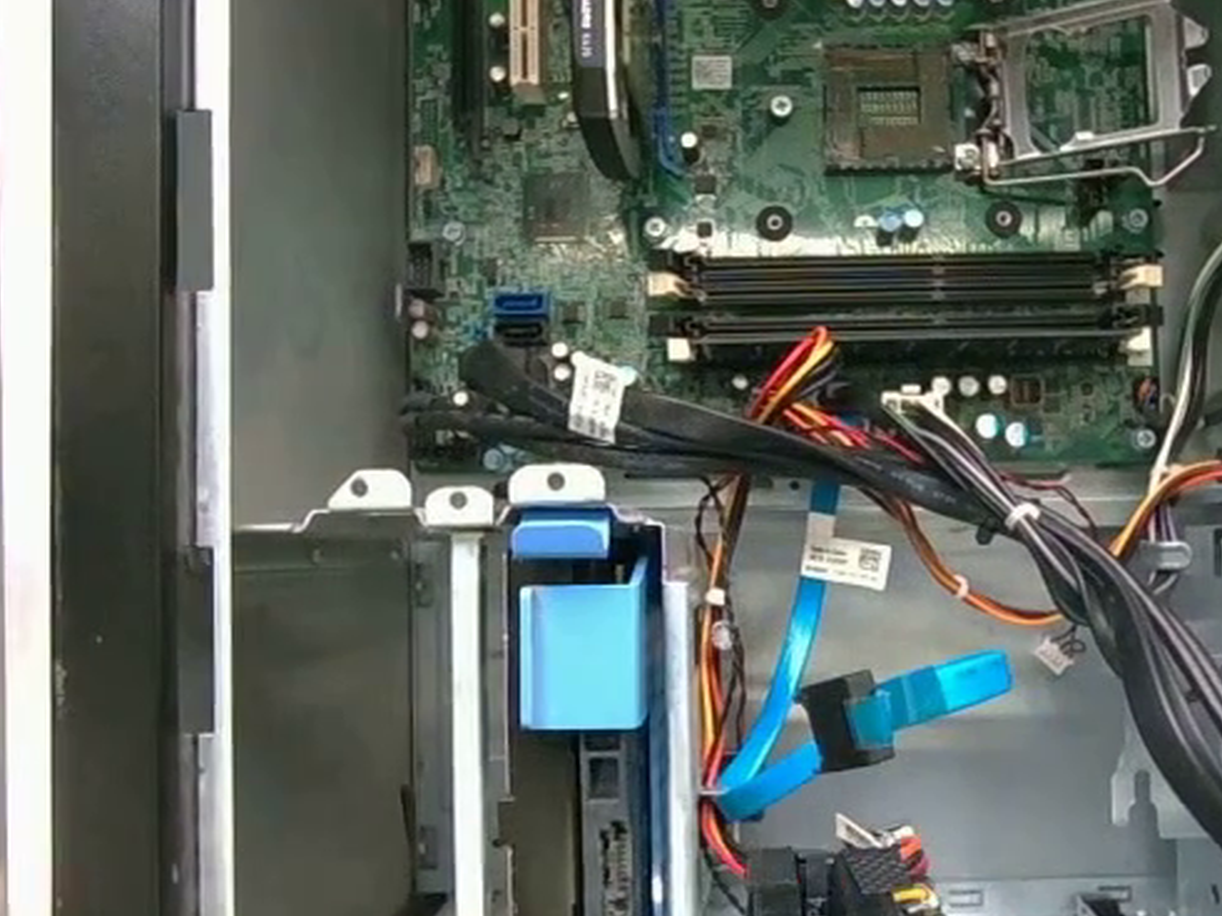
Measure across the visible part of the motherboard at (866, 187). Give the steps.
Actual size ≈ 24.2 cm
Opposite edges: (411, 187), (1151, 187)
Apparent size = 1151 - 411 = 740 px
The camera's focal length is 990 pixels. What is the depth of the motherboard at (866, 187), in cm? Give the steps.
Depth = focal length × actual size / apparent size = 990 × 24.2 / 740 = 32.4 cm
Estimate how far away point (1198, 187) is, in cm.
33.1
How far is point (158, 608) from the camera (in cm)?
16.4
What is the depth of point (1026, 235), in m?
0.325
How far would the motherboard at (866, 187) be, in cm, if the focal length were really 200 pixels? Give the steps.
Depth = focal length × actual size / apparent size = 200 × 24.2 / 740 = 6.5 cm
